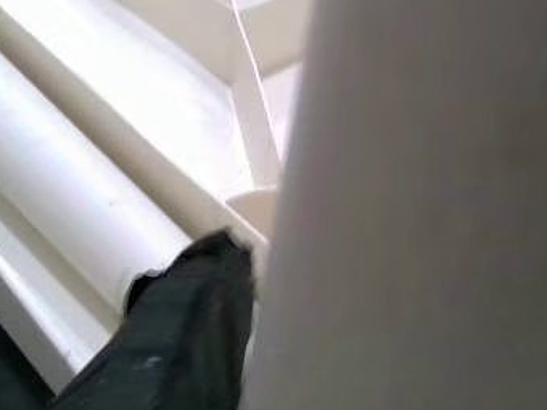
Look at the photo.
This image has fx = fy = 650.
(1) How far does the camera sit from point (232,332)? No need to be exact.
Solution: about 8 centimeters
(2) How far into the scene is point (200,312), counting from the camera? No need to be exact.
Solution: about 8 centimeters
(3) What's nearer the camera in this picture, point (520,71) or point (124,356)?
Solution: point (520,71)
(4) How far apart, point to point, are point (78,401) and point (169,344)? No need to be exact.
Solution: about 1 centimeter
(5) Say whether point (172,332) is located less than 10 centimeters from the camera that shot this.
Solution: yes
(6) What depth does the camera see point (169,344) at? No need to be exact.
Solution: about 7 centimeters
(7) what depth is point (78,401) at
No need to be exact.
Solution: about 7 centimeters
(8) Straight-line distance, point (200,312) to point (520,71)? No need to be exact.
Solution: about 4 centimeters
